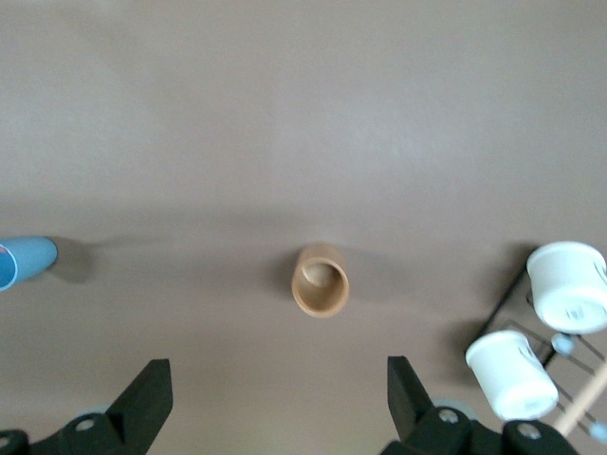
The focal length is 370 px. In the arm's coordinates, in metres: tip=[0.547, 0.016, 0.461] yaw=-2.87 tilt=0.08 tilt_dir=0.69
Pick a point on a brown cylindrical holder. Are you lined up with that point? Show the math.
Brown cylindrical holder: at (319, 284)
Going straight down, the gripper lands at: (317, 223)
Gap right in the picture: about 0.002 m
Gap up in the picture: about -0.096 m
Picture right, in the arm's axes = (cos(yaw), sin(yaw)) = (cos(-2.87), sin(-2.87)) = (-0.963, -0.268)
Picture up, in the arm's axes = (-sin(yaw), cos(yaw)) = (0.268, -0.963)
Move = gap right * picture right + gap up * picture up = 0.002 * (-0.963, -0.268) + (-0.096) * (0.268, -0.963) = (-0.028, 0.092) m
Goal = tip + move = (0.547, 0.016) + (-0.028, 0.092) = (0.519, 0.108) m
Distance to move = sqrt((-0.028)^2 + 0.092^2) = 0.096 m
Lined up (within 0.02 m)? 0.096 >= 0.02, so no
